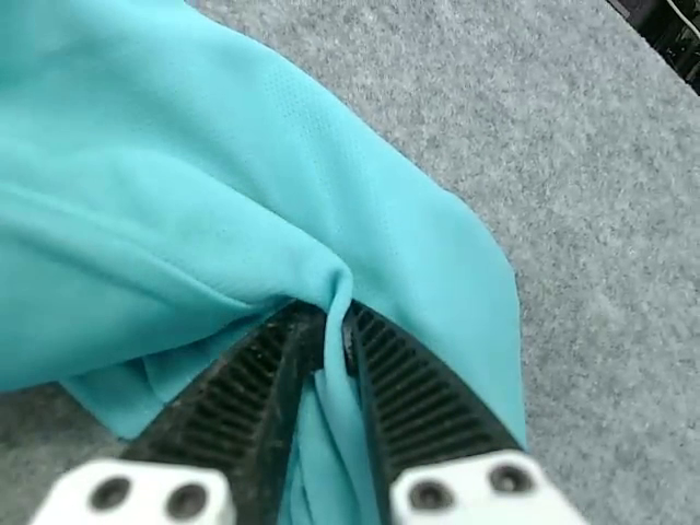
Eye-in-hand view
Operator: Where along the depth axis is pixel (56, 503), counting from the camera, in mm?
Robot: About 75 mm
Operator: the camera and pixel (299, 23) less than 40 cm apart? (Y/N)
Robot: Y
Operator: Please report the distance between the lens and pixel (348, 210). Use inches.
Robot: About 5.3 in
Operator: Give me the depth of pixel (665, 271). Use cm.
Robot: About 20.0 cm
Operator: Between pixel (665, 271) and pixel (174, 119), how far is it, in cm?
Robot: About 19.2 cm
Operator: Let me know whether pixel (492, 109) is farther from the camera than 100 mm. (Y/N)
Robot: Y
